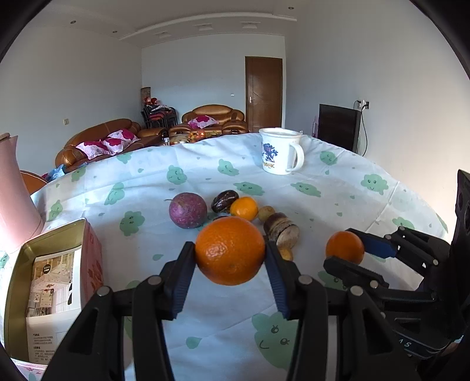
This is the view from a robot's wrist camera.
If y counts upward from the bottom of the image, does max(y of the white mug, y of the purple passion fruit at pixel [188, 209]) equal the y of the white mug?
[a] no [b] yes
b

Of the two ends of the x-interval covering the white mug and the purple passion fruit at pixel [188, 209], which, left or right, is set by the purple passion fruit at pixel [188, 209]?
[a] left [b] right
a

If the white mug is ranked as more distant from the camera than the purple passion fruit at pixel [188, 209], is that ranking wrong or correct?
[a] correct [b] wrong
a

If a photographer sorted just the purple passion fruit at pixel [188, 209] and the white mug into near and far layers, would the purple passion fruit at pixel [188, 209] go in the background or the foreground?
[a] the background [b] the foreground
b

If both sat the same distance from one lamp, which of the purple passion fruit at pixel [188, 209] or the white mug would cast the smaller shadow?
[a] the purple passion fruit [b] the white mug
a

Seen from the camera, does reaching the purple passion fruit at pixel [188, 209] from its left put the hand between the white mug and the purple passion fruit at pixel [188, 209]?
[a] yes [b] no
b

